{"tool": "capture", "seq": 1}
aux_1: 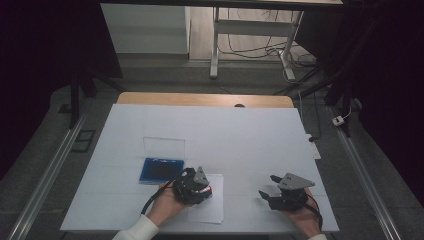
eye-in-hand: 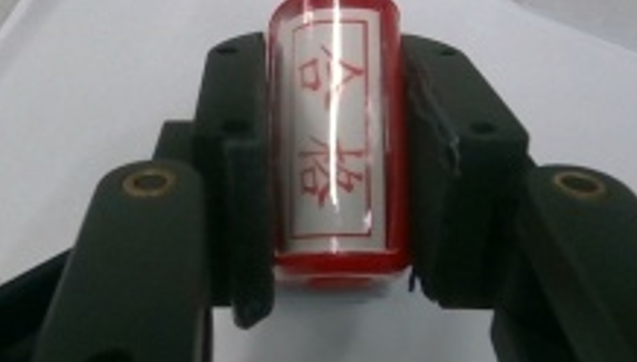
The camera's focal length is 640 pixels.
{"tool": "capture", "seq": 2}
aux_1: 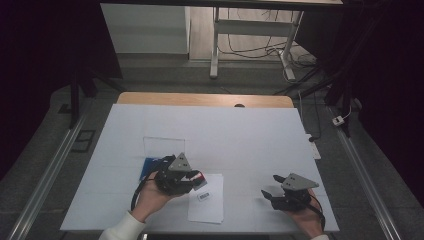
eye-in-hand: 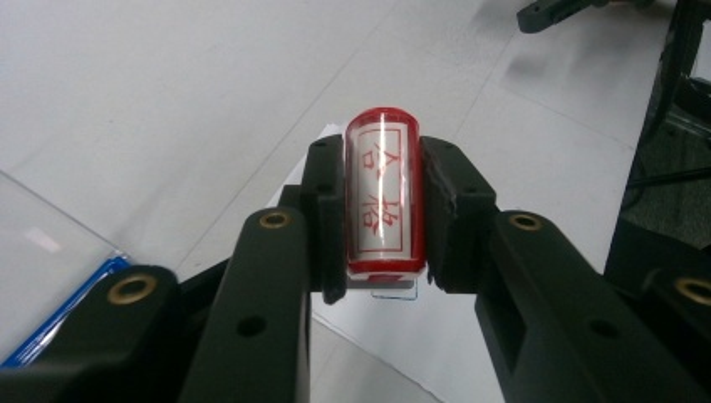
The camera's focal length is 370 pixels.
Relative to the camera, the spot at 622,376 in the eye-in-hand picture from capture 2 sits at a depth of 0.046 meters.
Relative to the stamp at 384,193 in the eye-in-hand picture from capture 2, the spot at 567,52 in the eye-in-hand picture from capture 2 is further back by 0.178 meters.
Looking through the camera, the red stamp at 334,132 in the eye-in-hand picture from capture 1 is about 0.101 meters away.
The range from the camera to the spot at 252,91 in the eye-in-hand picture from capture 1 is 0.095 meters.
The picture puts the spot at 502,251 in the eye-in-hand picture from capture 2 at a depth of 0.074 meters.
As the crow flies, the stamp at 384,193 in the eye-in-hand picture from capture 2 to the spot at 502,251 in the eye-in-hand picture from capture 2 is 0.037 meters.
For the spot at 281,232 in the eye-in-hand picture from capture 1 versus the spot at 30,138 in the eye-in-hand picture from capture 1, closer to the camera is the spot at 281,232 in the eye-in-hand picture from capture 1.
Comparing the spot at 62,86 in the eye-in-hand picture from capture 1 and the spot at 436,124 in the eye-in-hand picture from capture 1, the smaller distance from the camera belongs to the spot at 436,124 in the eye-in-hand picture from capture 1.
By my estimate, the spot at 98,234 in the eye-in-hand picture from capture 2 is 0.196 meters from the camera.
